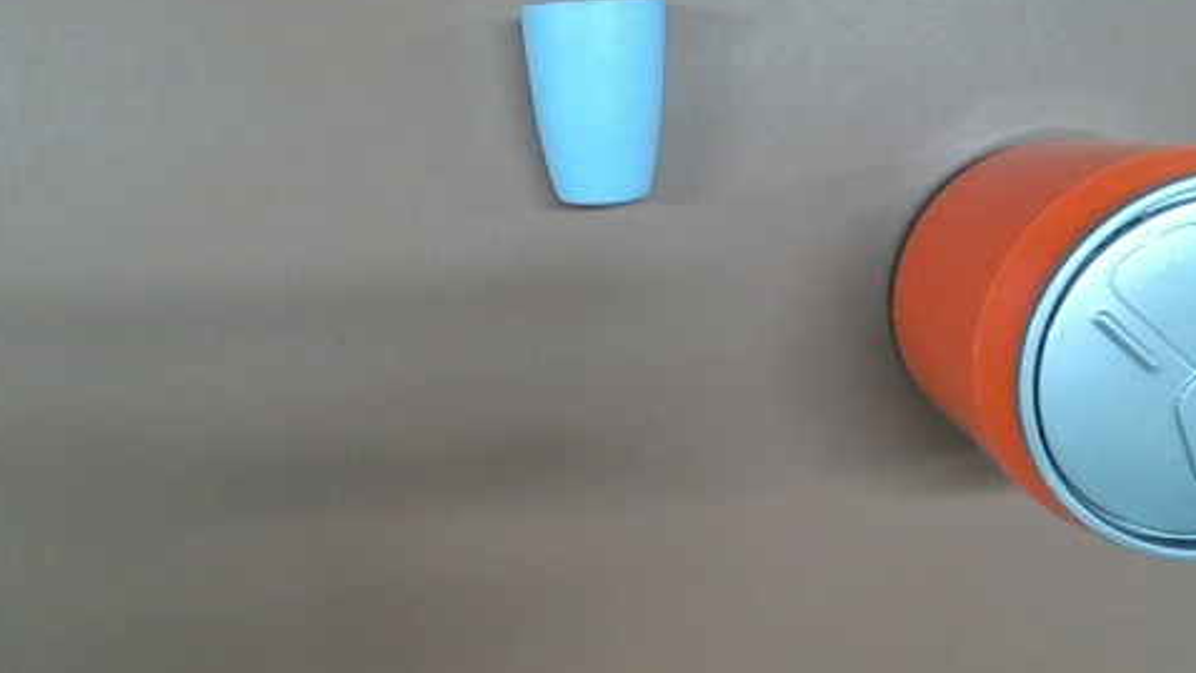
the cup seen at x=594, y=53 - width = 6.8 cm
